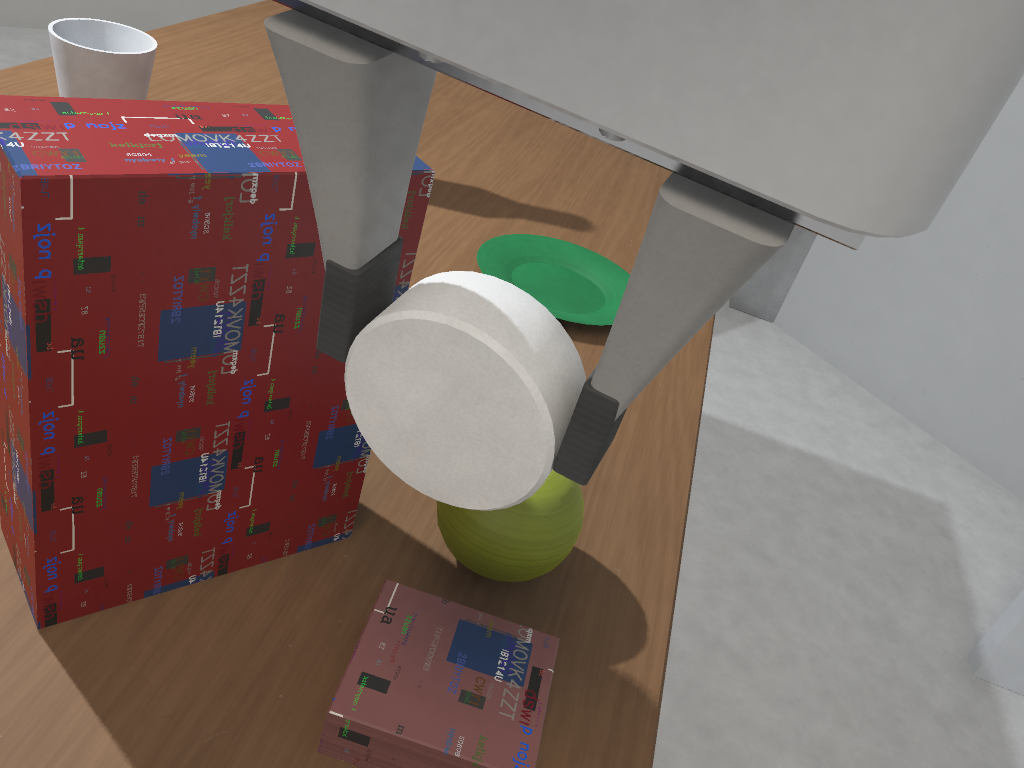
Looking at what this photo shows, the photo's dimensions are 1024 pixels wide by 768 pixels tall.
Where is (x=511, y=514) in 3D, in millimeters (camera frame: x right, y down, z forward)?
(0, 63, 429)

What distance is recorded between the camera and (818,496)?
216.9 cm

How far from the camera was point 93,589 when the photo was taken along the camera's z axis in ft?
1.254

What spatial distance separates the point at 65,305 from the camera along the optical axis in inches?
11.73

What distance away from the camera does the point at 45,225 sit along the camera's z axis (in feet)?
0.913

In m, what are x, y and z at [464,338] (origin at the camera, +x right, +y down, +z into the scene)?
(-0.010, -0.009, 0.184)

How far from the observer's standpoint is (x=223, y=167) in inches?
12.10

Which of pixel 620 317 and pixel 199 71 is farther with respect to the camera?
pixel 199 71

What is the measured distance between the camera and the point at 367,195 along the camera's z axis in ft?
0.584

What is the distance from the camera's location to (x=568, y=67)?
138mm

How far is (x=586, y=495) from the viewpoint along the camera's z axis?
0.549 m

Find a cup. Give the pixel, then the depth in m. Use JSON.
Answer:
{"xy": [101, 66], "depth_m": 0.702}

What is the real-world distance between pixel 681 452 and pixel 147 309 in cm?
39.3

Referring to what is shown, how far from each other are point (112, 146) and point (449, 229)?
1.702ft

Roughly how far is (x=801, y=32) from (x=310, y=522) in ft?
1.204

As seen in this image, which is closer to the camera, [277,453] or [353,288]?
[353,288]

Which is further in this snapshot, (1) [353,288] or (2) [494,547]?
(2) [494,547]

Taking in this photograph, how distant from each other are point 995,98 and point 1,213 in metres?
0.293
